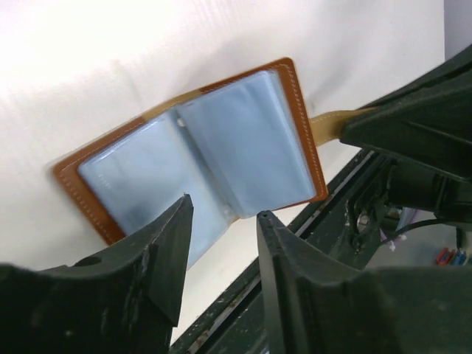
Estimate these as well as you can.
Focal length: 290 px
<question>How far forward along the gripper's axis does the card holder at [230, 144] sit relative to the gripper's fingertips?</question>
<answer>2.1 inches from the fingertips.</answer>
